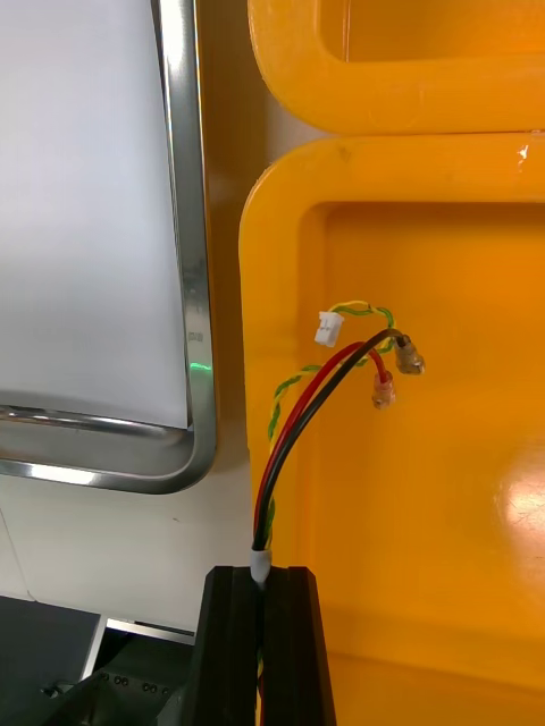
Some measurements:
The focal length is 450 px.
Tell me how far into the scene point (200,40) sits, measured from the camera. -> Roughly 14.2cm from the viewpoint.
What's the distance from my viewpoint to point (251,440)? -> Approximately 15.4cm.
Say how much deeper point (220,453) sits than point (269,225). -> Around 11.8cm, I think.
Please report the distance between the lens and point (309,442). -> Close to 21.4cm.
Which of point (268,398) or point (459,87) is the shorter distance from the camera? -> Point (459,87) sits closer.
How much is the distance from point (251,440) to point (220,453)? -> Best guess: 8.9cm.
